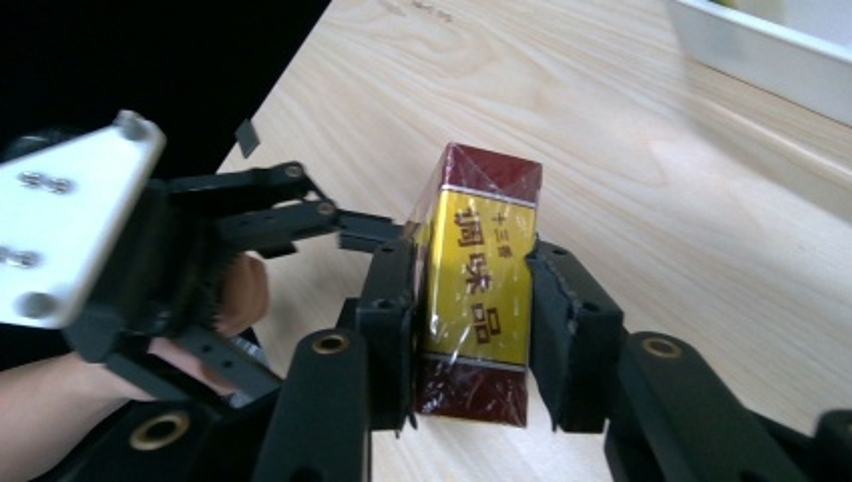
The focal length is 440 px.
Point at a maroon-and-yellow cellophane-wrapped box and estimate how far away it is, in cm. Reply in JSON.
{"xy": [471, 227], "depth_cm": 9.7}
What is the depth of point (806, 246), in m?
0.15
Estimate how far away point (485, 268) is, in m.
0.10
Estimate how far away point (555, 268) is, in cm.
8.9
